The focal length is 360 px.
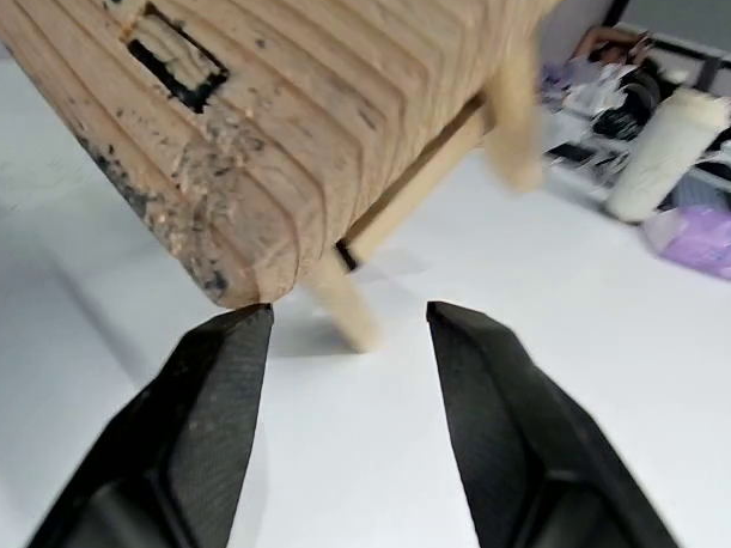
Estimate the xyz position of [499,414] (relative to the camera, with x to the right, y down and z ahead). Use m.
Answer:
(0.022, 0.024, 0.060)

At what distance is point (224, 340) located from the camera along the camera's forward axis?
71 millimetres

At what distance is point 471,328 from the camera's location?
7.7cm

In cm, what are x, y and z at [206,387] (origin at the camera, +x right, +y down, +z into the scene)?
(-2.7, 1.9, 6.2)

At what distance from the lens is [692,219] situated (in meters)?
0.49

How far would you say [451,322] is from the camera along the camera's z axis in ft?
0.28

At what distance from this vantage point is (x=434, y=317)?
0.10 metres

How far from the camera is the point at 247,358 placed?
0.08 metres

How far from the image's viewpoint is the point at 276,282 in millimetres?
104

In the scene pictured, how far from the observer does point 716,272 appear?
0.48m

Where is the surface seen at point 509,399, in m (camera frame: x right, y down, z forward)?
(0.024, 0.021, 0.060)

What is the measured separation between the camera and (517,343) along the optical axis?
71 mm
